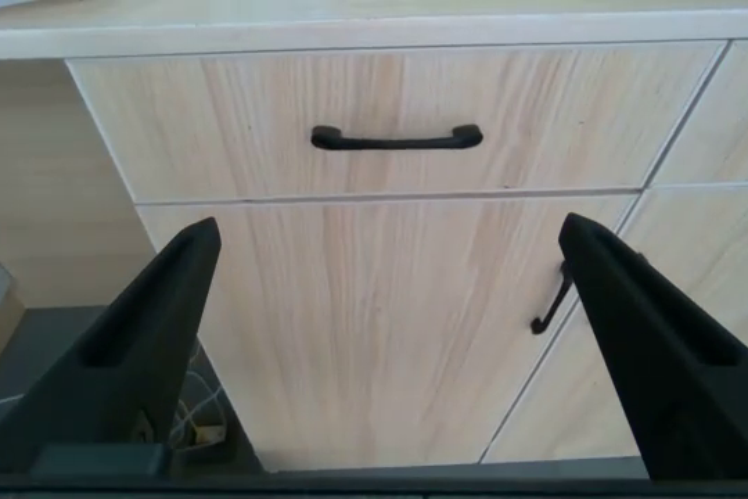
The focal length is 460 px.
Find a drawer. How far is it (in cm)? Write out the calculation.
Position in the image: (209, 119)
Edge pixels: (101, 131), (682, 112)
Size in the image = √((682 - 101)² + (131 - 112)²) = 581 px
Physical size ≈ 43.8 cm
Distance = focal length · physical size / size in the image = 460 · 43.8 / 581 = 34.7 cm
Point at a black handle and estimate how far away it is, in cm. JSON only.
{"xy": [328, 139], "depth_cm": 33.4}
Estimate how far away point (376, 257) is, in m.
0.460
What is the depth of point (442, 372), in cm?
69.4
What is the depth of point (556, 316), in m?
0.584
